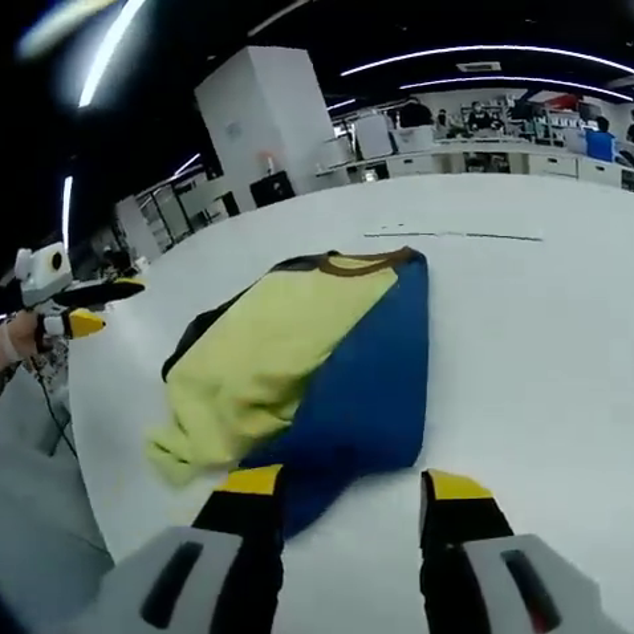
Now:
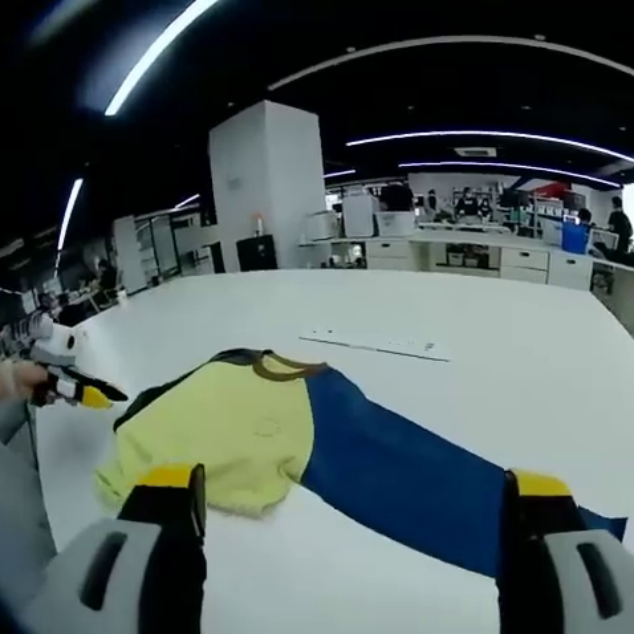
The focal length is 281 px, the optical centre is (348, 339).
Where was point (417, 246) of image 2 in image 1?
[439, 158]
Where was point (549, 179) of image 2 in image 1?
[559, 91]
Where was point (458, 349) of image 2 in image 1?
[540, 229]
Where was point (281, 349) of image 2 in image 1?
[346, 249]
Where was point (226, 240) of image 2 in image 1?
[237, 188]
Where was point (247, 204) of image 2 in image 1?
[252, 149]
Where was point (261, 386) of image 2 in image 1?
[338, 284]
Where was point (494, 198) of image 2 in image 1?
[504, 111]
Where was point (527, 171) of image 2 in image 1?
[535, 83]
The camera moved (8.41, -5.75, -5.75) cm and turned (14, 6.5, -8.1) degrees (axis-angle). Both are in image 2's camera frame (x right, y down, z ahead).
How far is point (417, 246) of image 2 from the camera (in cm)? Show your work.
In image 1: (439, 158)
Lens distortion: too large to triangulate
Depth by eye ≈ 234.9 cm
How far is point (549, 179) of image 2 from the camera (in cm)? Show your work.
In image 1: (559, 91)
Lens distortion: too large to triangulate
Depth by eye ≈ 439.2 cm
